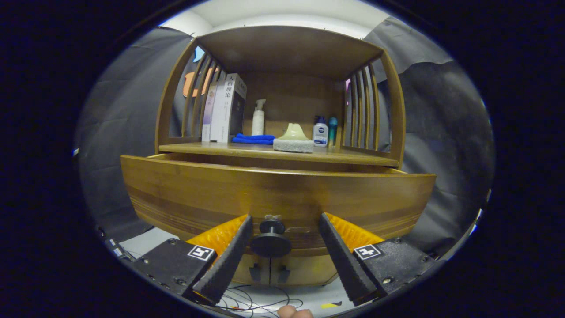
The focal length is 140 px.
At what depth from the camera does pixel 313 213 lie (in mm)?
141

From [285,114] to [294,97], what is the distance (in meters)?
0.094

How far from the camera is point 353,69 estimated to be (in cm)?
39.4

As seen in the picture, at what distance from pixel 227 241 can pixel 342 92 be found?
682 millimetres

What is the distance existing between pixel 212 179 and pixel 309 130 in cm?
50.1

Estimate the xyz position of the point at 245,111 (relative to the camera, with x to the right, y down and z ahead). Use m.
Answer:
(-0.171, -0.233, 0.541)

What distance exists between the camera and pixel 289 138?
0.804 ft

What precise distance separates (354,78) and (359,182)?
52.7 cm

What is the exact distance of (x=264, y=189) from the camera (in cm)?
13.2

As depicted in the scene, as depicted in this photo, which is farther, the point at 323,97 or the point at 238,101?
the point at 323,97

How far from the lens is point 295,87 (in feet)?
1.741

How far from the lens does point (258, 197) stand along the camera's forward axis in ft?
0.439

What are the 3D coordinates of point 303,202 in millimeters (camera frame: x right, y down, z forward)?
(17, 49, 137)

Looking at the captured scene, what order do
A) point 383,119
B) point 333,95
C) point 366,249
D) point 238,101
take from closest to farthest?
point 366,249 < point 238,101 < point 333,95 < point 383,119

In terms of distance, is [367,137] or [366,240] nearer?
[366,240]

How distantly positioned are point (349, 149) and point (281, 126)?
0.944 ft

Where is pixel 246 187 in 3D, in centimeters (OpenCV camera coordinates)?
(-3.8, 2.9, 13.1)

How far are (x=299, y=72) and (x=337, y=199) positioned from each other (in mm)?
601

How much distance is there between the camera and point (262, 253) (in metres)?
0.102

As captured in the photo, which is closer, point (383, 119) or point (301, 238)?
point (301, 238)

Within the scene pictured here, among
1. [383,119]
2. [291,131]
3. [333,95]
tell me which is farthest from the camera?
[383,119]

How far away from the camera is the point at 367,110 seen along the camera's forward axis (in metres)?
0.368

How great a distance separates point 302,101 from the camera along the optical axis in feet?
1.788
